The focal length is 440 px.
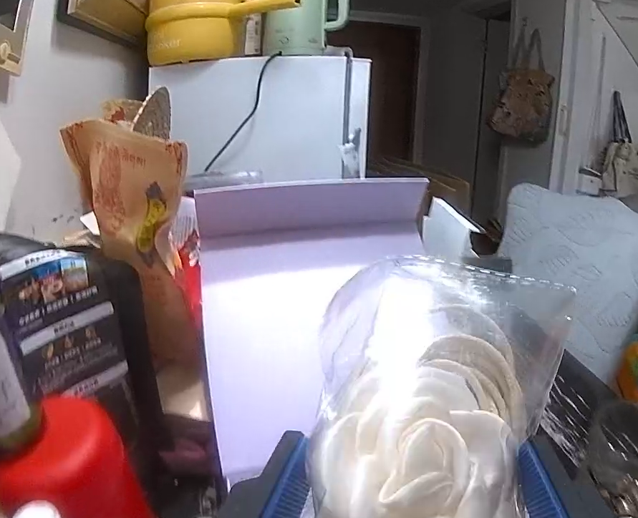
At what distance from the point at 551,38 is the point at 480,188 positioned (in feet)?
4.484

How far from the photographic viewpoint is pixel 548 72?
1.884m

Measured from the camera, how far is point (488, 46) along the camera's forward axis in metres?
2.814

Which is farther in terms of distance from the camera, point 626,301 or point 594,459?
point 626,301

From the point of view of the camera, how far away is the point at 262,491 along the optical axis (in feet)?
0.285

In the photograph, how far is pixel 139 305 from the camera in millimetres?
341

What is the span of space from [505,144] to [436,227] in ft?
6.849

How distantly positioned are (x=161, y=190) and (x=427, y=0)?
11.224 feet

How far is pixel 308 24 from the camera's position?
36.69 inches

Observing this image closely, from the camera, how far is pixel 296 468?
9.7 centimetres

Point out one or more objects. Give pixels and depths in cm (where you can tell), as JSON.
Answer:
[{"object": "pale lilac box", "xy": [268, 299], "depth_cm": 39.5}, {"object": "dark snack pouch", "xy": [76, 314], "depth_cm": 29.9}, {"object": "clear plastic bag", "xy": [427, 416]}, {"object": "yellow pot", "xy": [198, 15], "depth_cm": 83.0}, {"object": "white fridge", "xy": [268, 114], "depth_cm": 96.6}, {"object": "red bottle", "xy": [69, 464], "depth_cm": 20.0}]

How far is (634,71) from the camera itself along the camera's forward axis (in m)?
1.686

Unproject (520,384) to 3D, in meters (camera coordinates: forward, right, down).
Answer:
(0.114, 0.058, 0.036)

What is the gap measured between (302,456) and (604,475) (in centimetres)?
27.7

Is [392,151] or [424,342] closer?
[424,342]

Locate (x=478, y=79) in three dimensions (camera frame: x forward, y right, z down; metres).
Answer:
(2.968, 1.120, -1.397)

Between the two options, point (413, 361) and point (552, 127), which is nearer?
point (413, 361)

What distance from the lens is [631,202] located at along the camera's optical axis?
188.2 centimetres
